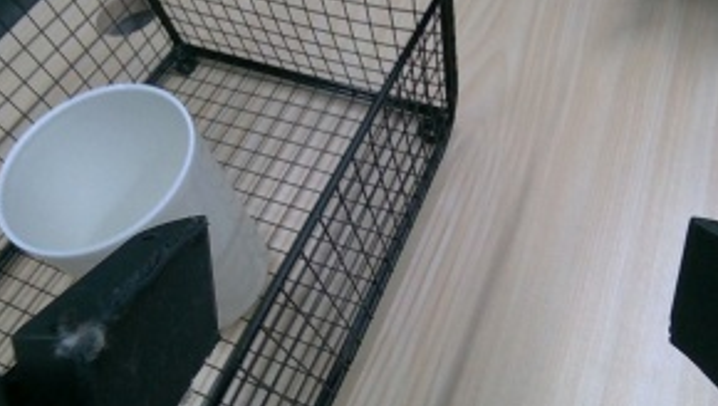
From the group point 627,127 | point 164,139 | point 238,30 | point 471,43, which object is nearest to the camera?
point 164,139

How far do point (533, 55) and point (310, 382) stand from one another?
0.780ft

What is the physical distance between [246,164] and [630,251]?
0.22 m

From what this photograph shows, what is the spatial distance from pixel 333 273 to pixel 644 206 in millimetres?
166

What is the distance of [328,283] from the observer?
27.7 centimetres

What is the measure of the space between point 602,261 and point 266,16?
270mm

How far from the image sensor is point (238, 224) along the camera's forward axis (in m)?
0.23

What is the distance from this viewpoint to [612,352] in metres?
0.24

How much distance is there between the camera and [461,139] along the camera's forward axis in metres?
0.31

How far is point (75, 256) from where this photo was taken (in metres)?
0.18

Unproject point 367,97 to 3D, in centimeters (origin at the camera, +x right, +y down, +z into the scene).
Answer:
(0.6, -6.5, 33.3)

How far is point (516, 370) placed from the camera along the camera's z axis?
24.1 cm

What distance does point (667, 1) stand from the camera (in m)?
0.34

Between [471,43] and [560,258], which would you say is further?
[471,43]

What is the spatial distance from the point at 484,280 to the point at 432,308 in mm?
30

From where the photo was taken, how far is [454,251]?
27.7 cm

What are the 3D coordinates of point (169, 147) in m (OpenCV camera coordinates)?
(-0.083, -0.024, 0.242)

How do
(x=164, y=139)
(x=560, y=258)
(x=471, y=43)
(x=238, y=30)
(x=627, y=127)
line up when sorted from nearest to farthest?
(x=164, y=139)
(x=560, y=258)
(x=627, y=127)
(x=471, y=43)
(x=238, y=30)

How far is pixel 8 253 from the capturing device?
313mm

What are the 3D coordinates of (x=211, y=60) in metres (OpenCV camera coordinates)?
(-0.101, -0.098, 0.378)

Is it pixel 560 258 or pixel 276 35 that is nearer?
pixel 560 258

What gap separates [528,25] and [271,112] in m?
0.18

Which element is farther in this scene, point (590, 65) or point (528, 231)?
point (590, 65)
